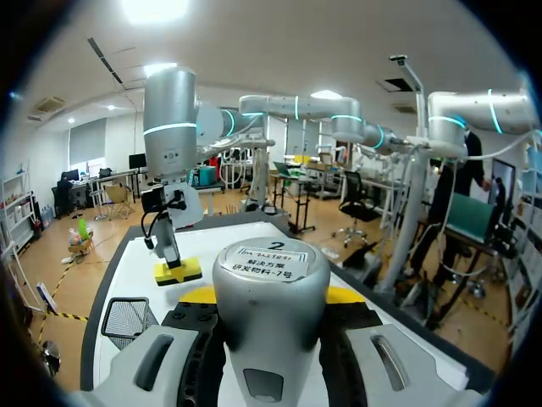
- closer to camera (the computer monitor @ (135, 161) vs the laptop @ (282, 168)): The laptop
